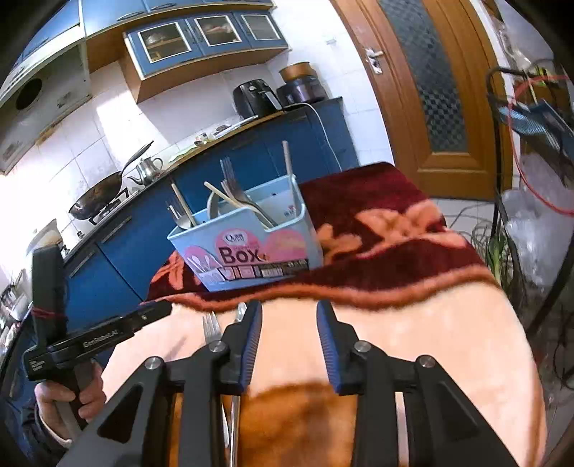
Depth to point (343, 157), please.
1398 millimetres

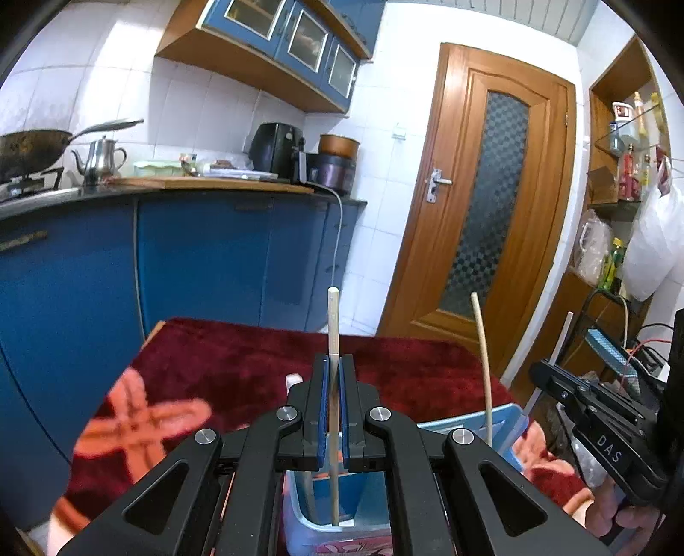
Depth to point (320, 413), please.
78 millimetres

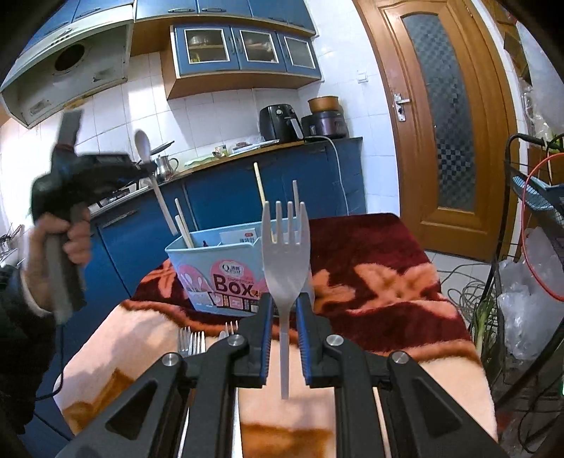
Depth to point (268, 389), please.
173 millimetres

